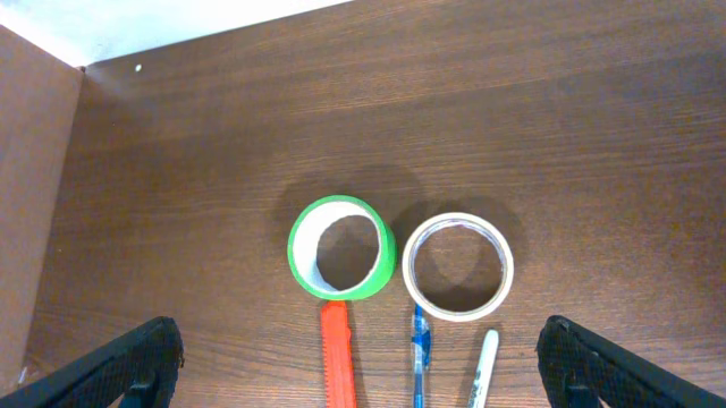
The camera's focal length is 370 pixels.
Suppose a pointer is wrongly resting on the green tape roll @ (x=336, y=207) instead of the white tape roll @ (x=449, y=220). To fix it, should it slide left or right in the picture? right
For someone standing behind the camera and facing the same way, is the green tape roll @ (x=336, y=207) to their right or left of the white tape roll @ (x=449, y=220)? left
